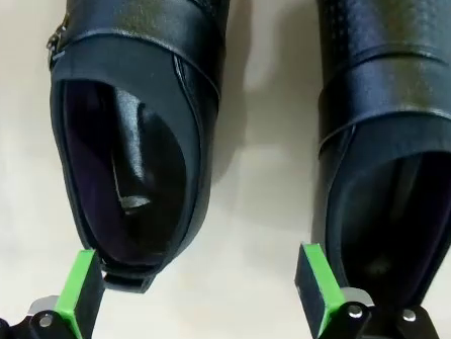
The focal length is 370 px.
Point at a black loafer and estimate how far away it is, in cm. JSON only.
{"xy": [137, 48], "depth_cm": 12.1}
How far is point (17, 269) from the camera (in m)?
0.35
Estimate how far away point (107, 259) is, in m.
0.17
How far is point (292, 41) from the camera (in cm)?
19.7
